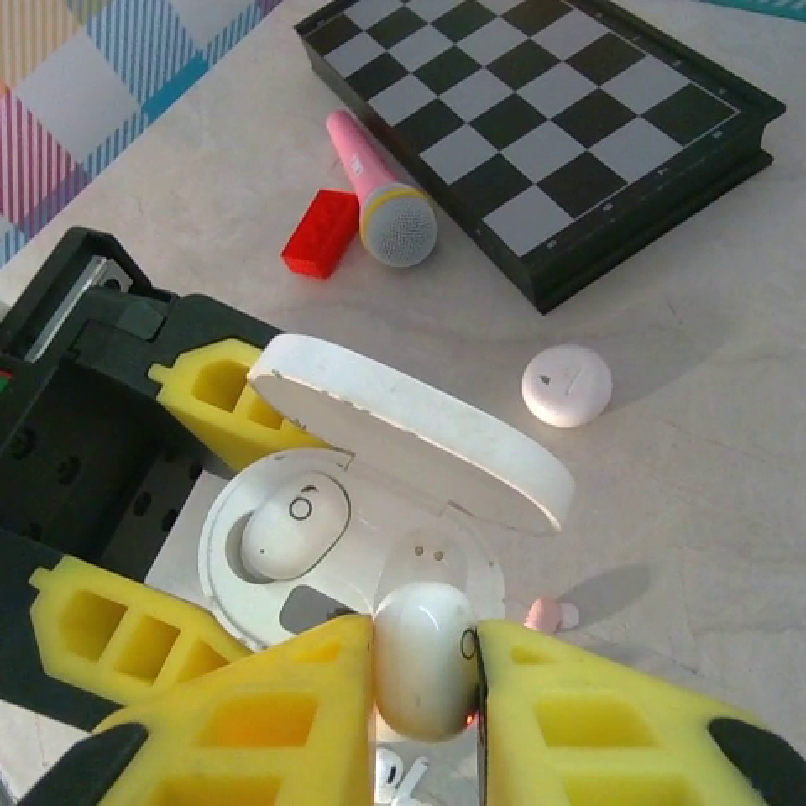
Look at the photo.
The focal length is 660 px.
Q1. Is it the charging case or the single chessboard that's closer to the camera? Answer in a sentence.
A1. Between the charging case and the single chessboard, the one that comes first in depth is the charging case.

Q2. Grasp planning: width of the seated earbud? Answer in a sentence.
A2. For the seated earbud, the width is 1.5 centimetres.

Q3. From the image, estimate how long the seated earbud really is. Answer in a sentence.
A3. Along its longest axis, the seated earbud measures 2.3 centimetres.

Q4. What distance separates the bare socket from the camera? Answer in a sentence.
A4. By my estimate, the bare socket is 12.1 centimetres from the camera.

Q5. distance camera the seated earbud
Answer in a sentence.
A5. The z-distance from the camera to the seated earbud is 12.0 centimetres.

